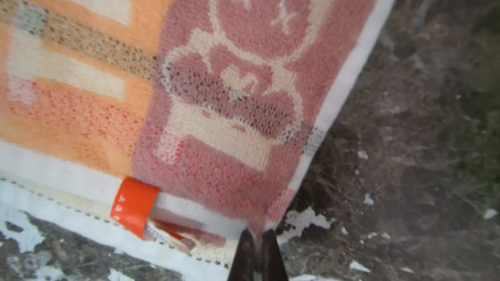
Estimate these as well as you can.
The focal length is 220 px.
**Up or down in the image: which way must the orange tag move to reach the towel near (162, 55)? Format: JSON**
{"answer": "up"}

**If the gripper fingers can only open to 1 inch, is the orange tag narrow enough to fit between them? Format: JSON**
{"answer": true}

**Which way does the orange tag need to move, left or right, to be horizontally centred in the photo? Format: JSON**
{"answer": "right"}

